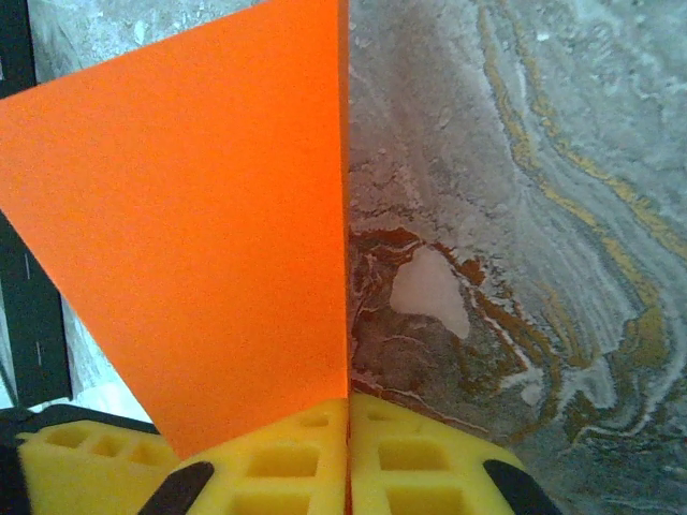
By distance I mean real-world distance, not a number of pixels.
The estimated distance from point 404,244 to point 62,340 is 0.405 m.
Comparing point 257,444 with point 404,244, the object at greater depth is point 404,244.
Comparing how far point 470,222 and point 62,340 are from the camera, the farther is point 62,340.
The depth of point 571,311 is 0.074 m.
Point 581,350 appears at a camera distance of 0.073 m.
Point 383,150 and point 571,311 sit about 0.053 m from each other.
